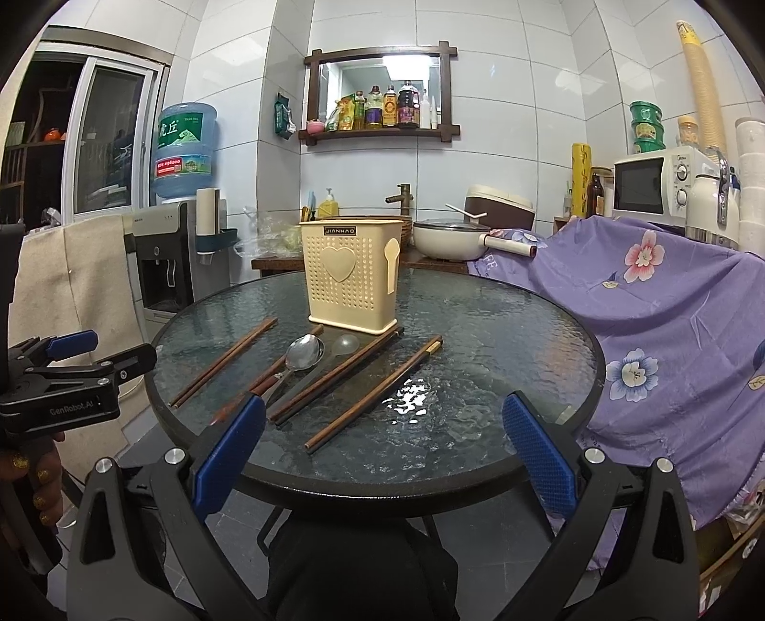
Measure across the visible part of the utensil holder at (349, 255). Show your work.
Real size ~ 13.9 cm
Opposite edges: (305, 271), (397, 277)
Size in pixels = sqrt((397 - 305)**2 + (277 - 271)**2) = 92 px
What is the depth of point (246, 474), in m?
0.170
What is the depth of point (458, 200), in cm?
129.8
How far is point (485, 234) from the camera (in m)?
0.927
